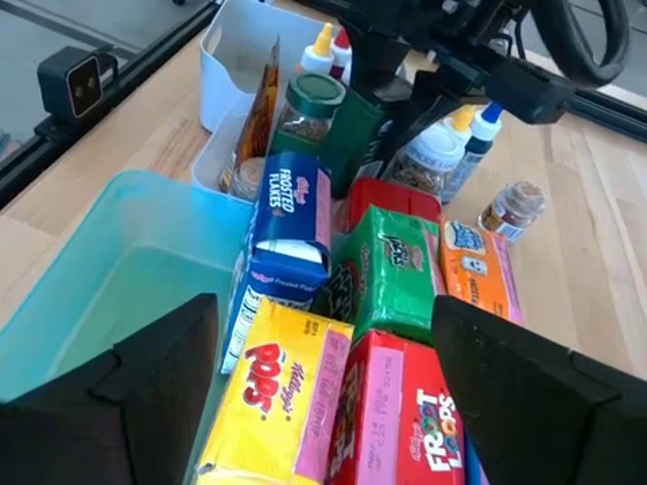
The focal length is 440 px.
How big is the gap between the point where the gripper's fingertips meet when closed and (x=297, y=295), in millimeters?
94

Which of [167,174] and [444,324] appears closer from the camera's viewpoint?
[444,324]

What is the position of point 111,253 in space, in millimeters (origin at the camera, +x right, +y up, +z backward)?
(-147, -8, -292)

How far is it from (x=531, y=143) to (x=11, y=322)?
0.616 m

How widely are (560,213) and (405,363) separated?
1.377 feet

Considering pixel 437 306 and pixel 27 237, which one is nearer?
pixel 437 306

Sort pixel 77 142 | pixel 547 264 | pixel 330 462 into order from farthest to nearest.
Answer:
pixel 547 264 > pixel 77 142 > pixel 330 462

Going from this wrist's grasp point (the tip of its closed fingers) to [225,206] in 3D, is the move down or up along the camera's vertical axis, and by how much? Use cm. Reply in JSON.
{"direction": "up", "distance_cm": 4.2}

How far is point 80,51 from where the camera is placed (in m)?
0.353

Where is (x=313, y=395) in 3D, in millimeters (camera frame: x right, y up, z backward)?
(-4, -55, -158)

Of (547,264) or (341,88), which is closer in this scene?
(341,88)

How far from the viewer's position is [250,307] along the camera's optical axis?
21.2cm

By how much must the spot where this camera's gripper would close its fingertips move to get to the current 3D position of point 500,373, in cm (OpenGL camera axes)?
(3.0, -0.6, 2.9)

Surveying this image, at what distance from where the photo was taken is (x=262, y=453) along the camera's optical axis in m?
0.141

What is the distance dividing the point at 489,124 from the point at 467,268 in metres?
0.225

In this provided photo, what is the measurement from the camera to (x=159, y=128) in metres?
0.409

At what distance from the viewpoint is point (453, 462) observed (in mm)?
161

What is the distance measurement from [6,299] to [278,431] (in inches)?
8.77

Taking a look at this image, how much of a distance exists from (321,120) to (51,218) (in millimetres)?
213

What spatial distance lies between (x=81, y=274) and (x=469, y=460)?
228 millimetres

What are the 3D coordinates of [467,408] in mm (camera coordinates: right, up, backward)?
(29, -34, -93)

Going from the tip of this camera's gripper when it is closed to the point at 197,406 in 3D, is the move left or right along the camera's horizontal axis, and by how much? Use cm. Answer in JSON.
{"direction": "left", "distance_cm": 2.8}

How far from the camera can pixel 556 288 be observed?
1.427 feet

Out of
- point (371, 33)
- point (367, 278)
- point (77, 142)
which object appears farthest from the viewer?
point (77, 142)

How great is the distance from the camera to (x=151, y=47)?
47.7 centimetres

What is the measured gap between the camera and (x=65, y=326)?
0.836 ft

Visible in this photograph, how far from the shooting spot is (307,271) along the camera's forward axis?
0.637ft
